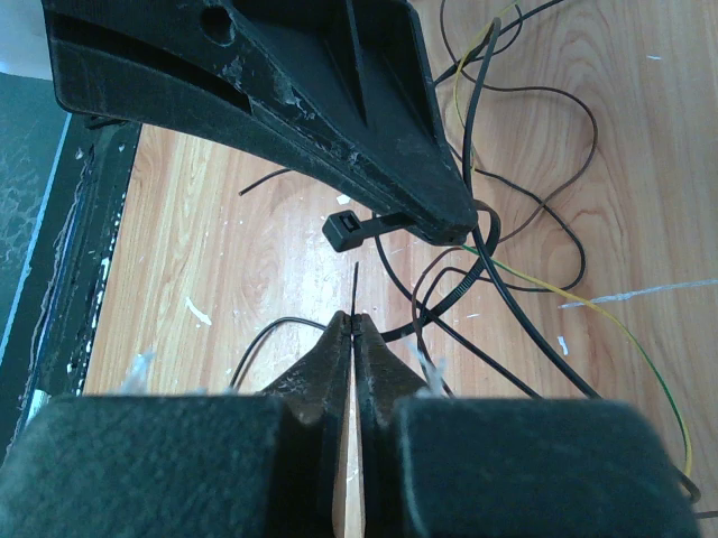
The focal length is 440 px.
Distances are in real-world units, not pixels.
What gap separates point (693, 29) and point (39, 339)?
532 mm

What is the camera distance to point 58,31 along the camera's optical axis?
106 mm

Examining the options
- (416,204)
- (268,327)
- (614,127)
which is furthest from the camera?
(268,327)

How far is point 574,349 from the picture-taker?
0.699 feet

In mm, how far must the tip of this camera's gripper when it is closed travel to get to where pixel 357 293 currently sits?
122

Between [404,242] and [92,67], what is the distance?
18.7 cm

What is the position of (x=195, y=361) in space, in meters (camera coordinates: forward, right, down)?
(0.309, -0.114, 0.068)

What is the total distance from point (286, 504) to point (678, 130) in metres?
0.265

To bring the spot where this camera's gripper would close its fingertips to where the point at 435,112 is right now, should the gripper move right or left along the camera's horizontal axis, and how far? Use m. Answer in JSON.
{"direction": "right", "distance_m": 0.030}

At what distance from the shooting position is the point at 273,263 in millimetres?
305

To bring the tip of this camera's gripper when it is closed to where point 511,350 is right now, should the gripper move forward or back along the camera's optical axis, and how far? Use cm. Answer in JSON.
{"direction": "forward", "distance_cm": 7.6}

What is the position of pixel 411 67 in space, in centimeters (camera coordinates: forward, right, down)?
(13.3, 1.7, -6.1)

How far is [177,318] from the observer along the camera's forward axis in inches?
12.90

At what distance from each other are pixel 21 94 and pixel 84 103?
58.0 centimetres

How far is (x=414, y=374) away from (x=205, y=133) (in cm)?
8.8

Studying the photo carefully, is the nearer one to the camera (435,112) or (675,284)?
(435,112)

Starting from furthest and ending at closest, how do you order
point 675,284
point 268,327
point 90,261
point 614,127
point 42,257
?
point 42,257 > point 90,261 > point 268,327 > point 614,127 > point 675,284

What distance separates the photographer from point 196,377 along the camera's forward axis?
30.5cm

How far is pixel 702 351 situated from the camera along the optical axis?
0.628 feet

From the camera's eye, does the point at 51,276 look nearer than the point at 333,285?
No

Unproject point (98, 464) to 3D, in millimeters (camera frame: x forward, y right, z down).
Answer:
(31, -18, 14)

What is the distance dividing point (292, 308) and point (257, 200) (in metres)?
0.093

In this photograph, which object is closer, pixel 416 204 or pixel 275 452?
pixel 275 452

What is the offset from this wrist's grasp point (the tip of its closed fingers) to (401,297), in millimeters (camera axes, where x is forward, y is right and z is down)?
(110, 33, -1)

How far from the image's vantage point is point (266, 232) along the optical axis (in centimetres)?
31.5

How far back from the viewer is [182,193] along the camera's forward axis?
0.367 meters

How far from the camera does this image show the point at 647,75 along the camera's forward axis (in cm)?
23.4
